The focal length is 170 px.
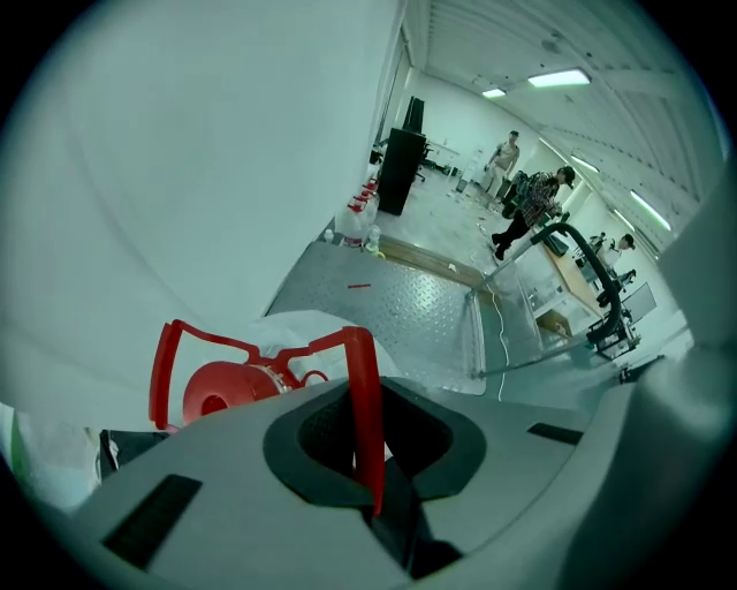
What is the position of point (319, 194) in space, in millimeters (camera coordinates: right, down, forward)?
(-260, -563, 892)

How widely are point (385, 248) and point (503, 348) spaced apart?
1.31 m

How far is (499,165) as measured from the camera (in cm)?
276.4

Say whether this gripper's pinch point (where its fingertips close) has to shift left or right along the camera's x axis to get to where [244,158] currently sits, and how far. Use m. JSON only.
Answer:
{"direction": "left", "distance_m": 0.331}

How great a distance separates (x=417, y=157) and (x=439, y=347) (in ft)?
6.55

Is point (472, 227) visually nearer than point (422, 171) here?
Yes

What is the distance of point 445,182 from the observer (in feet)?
12.67

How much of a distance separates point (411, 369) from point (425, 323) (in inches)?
9.49

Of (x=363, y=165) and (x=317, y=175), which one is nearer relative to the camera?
(x=317, y=175)

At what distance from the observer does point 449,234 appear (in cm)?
227.3

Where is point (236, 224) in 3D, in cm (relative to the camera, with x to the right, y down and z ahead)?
(-37.8, -20.3, 42.2)

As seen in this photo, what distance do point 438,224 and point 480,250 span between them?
742 millimetres

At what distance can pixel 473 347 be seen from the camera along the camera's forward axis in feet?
2.61

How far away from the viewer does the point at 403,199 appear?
206.7cm

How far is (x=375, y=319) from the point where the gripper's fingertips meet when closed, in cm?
68.2

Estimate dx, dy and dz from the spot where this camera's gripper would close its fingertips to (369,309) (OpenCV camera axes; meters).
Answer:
(0.009, 0.023, 0.699)

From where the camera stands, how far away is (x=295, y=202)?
27.32 inches

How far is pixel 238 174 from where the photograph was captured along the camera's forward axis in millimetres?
350

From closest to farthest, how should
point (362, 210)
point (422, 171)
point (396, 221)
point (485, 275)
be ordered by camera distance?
point (362, 210)
point (485, 275)
point (396, 221)
point (422, 171)

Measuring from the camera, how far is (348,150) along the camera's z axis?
3.366 feet

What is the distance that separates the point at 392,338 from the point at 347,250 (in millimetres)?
561

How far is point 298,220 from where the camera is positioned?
787 mm

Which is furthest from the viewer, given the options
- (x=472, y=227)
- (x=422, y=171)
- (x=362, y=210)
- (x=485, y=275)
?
(x=422, y=171)

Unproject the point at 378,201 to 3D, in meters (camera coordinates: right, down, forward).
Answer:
(0.134, -0.960, 1.681)

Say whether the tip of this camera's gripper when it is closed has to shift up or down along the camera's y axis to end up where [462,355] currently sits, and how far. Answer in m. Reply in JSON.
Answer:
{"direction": "down", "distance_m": 0.253}

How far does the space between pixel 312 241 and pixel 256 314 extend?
564 millimetres

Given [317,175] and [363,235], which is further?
[363,235]
